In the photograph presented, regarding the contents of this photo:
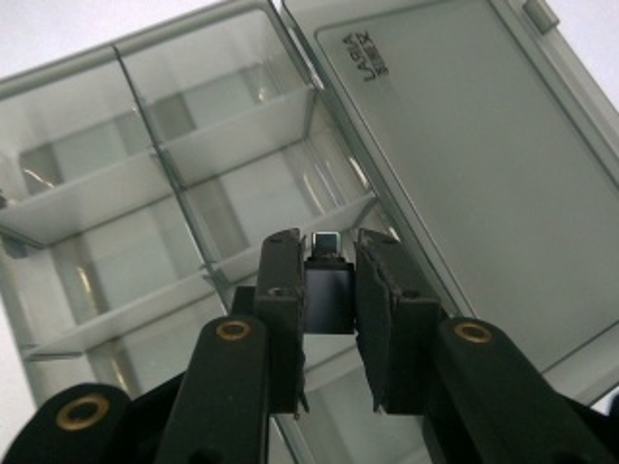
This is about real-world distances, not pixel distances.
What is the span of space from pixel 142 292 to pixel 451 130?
159mm

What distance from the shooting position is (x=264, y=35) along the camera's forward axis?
0.610 feet

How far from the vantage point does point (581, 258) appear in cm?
19.4

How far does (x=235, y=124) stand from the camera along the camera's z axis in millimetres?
155

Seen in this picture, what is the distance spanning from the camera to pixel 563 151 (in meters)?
0.21

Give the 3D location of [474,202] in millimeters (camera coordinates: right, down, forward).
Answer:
(75, -14, 196)

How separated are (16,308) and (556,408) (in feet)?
0.48

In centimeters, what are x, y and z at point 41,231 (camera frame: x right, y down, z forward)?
(-10.4, 0.0, 15.7)

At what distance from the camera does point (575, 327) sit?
185mm

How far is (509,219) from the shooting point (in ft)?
0.64

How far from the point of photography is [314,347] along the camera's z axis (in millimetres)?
174

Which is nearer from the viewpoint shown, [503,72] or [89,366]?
[89,366]

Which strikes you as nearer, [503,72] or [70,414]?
[70,414]

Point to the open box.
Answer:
[169,194]

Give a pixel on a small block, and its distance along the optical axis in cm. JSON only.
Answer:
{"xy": [325, 277], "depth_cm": 9.2}

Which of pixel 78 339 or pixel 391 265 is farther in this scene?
pixel 78 339

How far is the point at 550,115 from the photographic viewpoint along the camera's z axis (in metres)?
0.21

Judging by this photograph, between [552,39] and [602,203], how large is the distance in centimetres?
8.8

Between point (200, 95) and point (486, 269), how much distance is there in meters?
0.15
